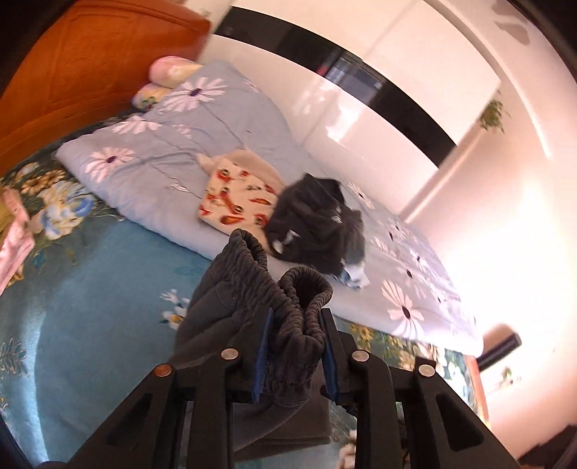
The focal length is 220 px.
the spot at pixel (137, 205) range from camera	0.376 meters
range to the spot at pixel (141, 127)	0.504 meters
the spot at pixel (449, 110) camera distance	1.238 meters
